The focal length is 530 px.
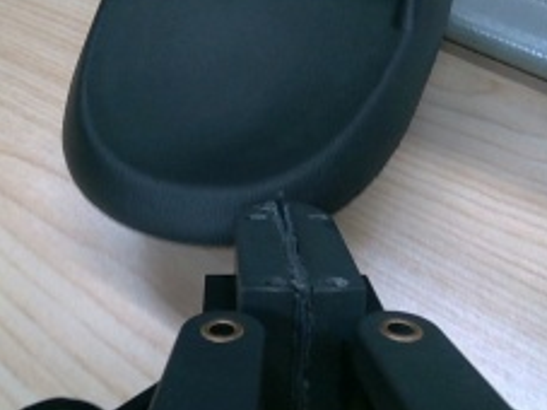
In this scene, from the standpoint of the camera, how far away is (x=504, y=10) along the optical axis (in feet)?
0.59

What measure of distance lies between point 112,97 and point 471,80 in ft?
0.38

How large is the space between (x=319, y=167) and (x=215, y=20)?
0.195ft

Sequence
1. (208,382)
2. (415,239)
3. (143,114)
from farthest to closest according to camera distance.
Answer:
(415,239) → (143,114) → (208,382)

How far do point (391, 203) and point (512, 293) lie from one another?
0.04 m

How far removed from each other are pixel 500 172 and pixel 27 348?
0.485 feet

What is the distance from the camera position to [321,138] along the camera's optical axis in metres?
0.11

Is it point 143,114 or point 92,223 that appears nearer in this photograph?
point 143,114

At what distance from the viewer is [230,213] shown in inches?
4.12

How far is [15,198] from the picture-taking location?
168 mm

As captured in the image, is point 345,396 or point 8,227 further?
point 8,227

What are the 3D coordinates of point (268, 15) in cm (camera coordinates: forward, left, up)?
(14.1, 0.2, 5.0)

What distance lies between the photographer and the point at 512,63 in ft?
0.58

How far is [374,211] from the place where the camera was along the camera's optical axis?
0.16 m

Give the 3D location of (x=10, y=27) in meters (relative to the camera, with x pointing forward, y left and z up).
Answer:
(0.205, 0.106, 0.071)

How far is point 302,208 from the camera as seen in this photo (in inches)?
3.98

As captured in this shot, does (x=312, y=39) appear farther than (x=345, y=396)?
Yes

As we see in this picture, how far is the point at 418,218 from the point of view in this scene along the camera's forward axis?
15.6 centimetres

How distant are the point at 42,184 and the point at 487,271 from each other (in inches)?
5.51

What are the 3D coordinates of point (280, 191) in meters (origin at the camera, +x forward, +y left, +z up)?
(0.106, -0.001, 0.003)

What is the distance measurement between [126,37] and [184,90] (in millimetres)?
24

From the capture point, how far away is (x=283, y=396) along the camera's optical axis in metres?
0.08

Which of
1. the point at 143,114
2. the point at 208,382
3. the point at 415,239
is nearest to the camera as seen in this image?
the point at 208,382
